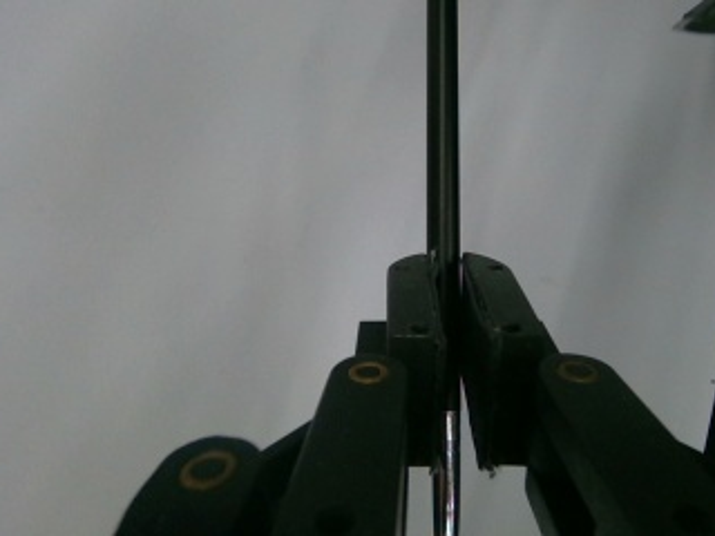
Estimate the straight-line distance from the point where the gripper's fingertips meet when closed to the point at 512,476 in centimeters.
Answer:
9.2

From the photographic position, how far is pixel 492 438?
0.239 feet

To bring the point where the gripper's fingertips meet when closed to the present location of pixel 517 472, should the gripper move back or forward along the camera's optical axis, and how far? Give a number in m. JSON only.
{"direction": "forward", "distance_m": 0.054}

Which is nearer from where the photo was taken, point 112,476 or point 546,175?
point 112,476

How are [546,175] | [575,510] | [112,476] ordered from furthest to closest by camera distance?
[546,175]
[112,476]
[575,510]

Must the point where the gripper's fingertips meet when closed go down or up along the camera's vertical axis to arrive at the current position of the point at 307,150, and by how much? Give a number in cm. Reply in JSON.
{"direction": "up", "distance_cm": 5.5}

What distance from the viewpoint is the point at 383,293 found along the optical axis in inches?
7.23

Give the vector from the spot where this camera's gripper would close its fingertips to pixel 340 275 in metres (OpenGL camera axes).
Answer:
(-0.025, 0.004, -0.073)

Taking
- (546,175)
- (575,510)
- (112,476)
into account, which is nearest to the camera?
(575,510)

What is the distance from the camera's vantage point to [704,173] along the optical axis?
19.2 cm

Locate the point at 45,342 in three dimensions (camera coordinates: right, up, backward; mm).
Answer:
(-111, -27, -183)

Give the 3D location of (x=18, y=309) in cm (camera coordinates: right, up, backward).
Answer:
(-12.3, -1.5, -18.6)

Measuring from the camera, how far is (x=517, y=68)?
0.20m

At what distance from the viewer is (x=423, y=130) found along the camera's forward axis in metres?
0.20

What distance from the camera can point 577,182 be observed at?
19.2 cm

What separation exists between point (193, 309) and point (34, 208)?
0.245 ft

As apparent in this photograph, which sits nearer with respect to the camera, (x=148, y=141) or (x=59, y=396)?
(x=59, y=396)

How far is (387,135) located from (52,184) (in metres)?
0.13

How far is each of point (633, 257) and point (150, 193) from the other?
19.2cm

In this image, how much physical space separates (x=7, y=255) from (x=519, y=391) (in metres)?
0.20

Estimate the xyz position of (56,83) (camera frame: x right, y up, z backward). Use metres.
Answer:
(-0.123, 0.076, -0.208)

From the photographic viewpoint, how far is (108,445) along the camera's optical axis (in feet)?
0.57

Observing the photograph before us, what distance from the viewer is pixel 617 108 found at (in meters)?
0.20

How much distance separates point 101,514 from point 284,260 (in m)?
0.10

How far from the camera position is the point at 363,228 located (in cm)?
19.0

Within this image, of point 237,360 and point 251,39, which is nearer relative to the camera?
point 237,360
